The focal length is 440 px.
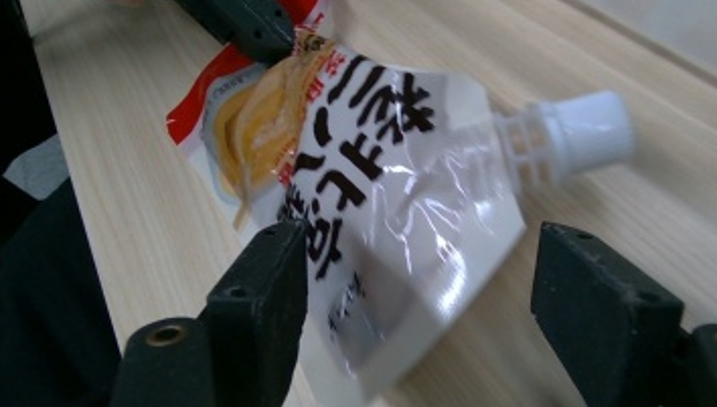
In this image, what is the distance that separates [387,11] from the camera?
0.575 ft

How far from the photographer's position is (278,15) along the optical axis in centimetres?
17.0

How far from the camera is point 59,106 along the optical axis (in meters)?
0.252

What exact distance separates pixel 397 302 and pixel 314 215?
32mm

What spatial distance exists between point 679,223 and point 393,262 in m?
0.071

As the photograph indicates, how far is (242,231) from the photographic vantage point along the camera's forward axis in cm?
16.1

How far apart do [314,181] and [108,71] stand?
0.185 meters

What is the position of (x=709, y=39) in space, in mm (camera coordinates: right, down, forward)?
(97, -45, 118)

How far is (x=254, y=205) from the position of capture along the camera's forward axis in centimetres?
15.6

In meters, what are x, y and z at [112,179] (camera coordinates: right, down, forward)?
(-0.113, -0.011, 0.207)

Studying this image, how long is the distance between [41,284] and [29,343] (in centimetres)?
3.3

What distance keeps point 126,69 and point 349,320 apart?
0.200m

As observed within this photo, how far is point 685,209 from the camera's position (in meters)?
0.105

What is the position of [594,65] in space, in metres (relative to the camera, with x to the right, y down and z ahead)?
(0.071, -0.041, 0.130)

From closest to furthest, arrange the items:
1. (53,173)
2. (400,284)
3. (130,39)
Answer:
(400,284)
(130,39)
(53,173)

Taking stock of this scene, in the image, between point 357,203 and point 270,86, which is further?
point 270,86

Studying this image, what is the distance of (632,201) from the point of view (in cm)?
11.1

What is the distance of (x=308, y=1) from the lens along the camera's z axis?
7.24 inches

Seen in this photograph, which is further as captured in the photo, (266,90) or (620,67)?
(266,90)

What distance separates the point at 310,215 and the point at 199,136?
3.67 inches

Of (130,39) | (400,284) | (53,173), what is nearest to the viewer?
(400,284)

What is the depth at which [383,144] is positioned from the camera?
0.373ft
